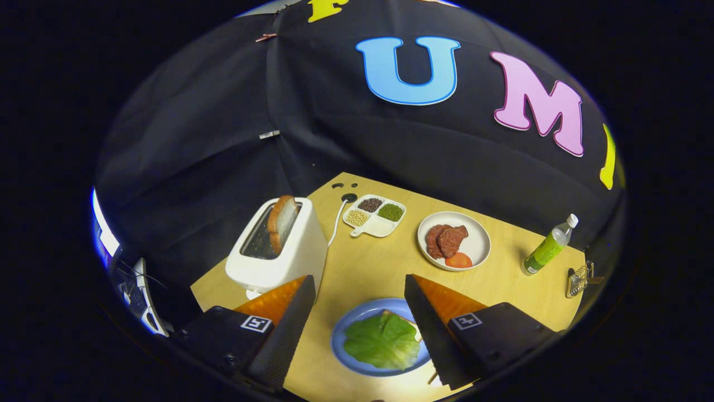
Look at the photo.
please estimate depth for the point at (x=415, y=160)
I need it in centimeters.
around 59.9 centimeters
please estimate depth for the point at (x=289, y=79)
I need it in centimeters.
around 57.3 centimeters
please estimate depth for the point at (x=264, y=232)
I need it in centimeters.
around 29.7 centimeters
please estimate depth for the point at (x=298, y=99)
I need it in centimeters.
around 65.2 centimeters
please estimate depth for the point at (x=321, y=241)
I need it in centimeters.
around 39.4 centimeters
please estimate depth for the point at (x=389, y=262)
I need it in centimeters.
around 41.3 centimeters
